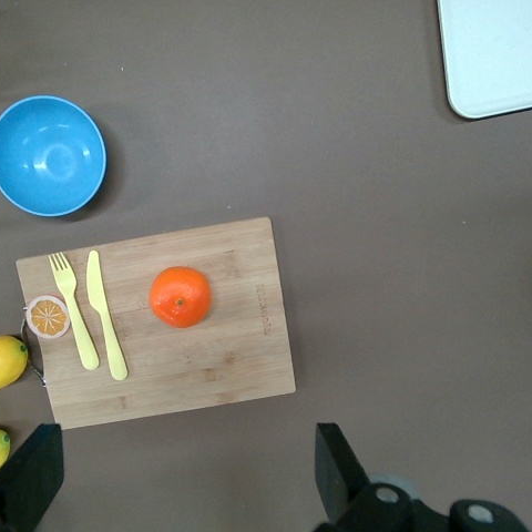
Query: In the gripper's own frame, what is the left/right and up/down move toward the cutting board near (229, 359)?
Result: Go 26 mm right and 91 mm down.
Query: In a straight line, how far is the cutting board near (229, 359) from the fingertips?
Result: approx 409 mm
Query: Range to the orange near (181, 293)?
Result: 499 mm from the camera.
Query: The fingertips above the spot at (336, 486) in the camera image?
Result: Yes.
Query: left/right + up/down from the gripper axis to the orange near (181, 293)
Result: About 33 mm left and 7 mm up.
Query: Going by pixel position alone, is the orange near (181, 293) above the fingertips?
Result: Yes.
